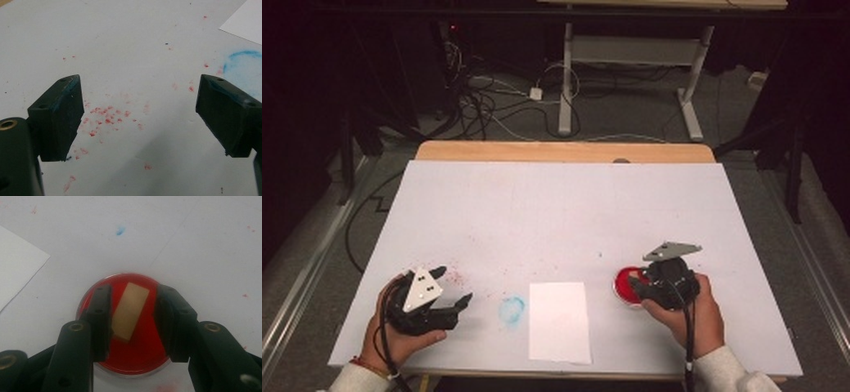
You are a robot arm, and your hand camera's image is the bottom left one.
- Depth reading at the tan rectangular block located at x=130, y=310? Use a full sentence.
- The estimated depth of the tan rectangular block located at x=130, y=310 from the camera is 0.098 m.
- Depth check: which is nearer the camera, the dish located at x=130, y=358 or pixel x=228, y=217? Use a full sentence.
- From the camera's viewpoint, the closer of the dish located at x=130, y=358 and pixel x=228, y=217 is the dish located at x=130, y=358.
- Looking at this photo, would you say pixel x=19, y=208 is nearer to the camera than pixel x=3, y=274?
- Nope
- What depth does the camera see pixel x=50, y=243 at? Use a full sentence.
- Looking through the camera, pixel x=50, y=243 is about 0.167 m away.
- Please tell me the depth of pixel x=29, y=293 as seen from the camera. Use a full sentence.
- From the viewpoint of this photo, pixel x=29, y=293 is 0.146 m away.
- Depth of pixel x=67, y=296 from the viewer? Use a full sentence.
- Pixel x=67, y=296 is at a depth of 0.148 m.
